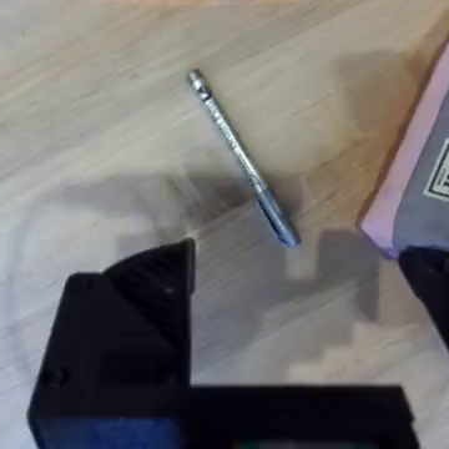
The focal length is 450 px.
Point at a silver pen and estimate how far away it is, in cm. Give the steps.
Position in the image: (281, 223)
Edge pixels: (190, 71), (294, 246)
Span in the image = sqrt((294 - 190)^2 + (246 - 71)^2) = 204 px
Physical span ≈ 14.2 cm
Depth = focal length * physical span / span in the image = 450 * 14.2 / 204 = 31.3 cm
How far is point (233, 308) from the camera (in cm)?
32.1
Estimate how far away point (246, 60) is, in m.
0.33
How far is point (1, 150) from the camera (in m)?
0.32
